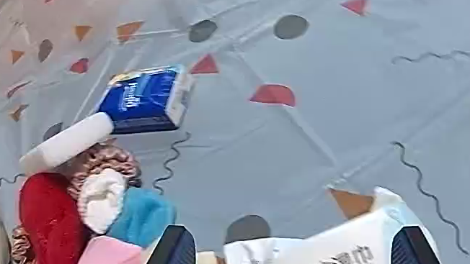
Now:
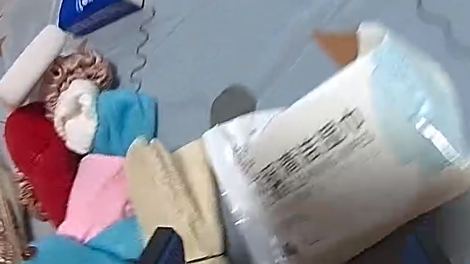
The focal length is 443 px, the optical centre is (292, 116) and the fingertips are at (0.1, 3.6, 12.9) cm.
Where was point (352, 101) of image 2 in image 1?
[364, 241]
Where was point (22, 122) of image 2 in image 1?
[45, 186]
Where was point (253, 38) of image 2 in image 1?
[276, 181]
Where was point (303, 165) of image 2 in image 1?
out of view
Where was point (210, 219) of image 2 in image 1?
out of view
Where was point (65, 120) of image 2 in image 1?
[89, 199]
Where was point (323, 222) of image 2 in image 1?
out of view
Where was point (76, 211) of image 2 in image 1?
out of view
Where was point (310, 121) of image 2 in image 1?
[325, 250]
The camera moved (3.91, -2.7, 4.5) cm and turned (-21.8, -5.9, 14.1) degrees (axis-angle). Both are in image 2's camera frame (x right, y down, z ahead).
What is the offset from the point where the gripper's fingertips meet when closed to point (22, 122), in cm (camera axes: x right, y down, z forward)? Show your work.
In image 1: (45, 186)
Lens distortion: too large to triangulate
Depth by eye ≈ 26.6 cm
Right of the camera ≈ -18.6 cm
Down from the camera ≈ 0.4 cm
From the fingertips = (right, down, depth) − fingertips = (-18.6, 0.4, 26.6) − (0.1, 3.6, 12.9) = (-18.7, -3.2, 13.7) cm
Between the fingers? no
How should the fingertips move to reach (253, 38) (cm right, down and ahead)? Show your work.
In image 1: (276, 181)
Lens distortion: small
Without the rotation = (276, 181) rotated by (21.8, 5.9, -14.1) degrees = (317, 8)
Disparity in x = 317 − 253 = 64 px
Pixels from centre = 317 − 292 = 25 px
Depth = (focal length × move right − pixels from centre × move ahead) ÷ disparity = (443 × 3.91 − 25 × 4.5) ÷ 64 = (1732.13 − 112.5) ÷ 64 = 1619.63 ÷ 64 = 25.3 cm
Right of the camera = (x − centre x) × depth ÷ focal length = (253 − 292) × 25.3 ÷ 443 = -2.2 cm
Down from the camera = (y − centre y) × depth ÷ focal length = (38 − 116) × 25.3 ÷ 443 = -4.5 cm
From the fingertips = (right, down, depth) − fingertips = (-2.2, -4.5, 25.3) − (0.1, 3.6, 12.9) = (-2.3, -8.1, 12.4) cm
Between the fingers? no
